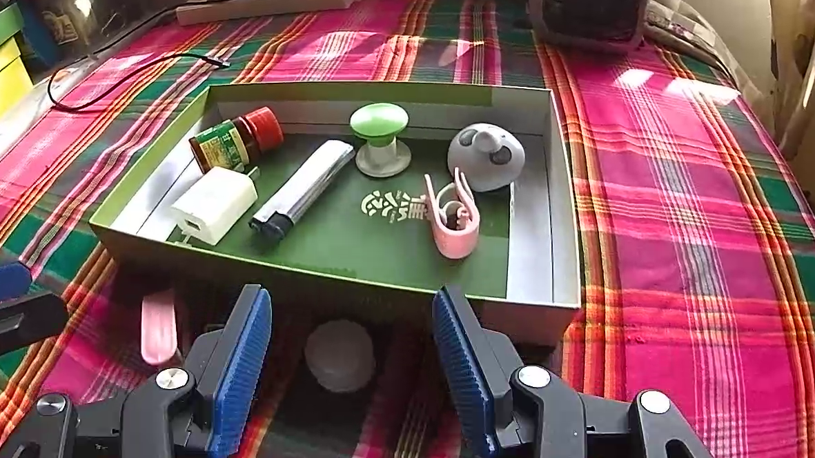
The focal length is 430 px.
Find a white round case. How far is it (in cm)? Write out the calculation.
Location: (339, 354)
Edge pixels: (305, 362), (374, 351)
Size in pixels = sqrt((374 - 305)**2 + (362 - 351)**2) = 70 px
True size ~ 2.7 cm
Distance = focal length * true size / size in pixels = 430 * 2.7 / 70 = 16.6 cm
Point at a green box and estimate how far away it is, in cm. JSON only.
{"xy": [543, 203], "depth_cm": 21.6}
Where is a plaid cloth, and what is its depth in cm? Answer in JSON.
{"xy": [694, 209], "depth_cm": 19.5}
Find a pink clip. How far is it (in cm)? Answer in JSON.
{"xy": [157, 326], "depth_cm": 16.9}
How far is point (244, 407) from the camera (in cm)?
8.2
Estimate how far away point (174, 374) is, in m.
0.076
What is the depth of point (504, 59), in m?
0.345
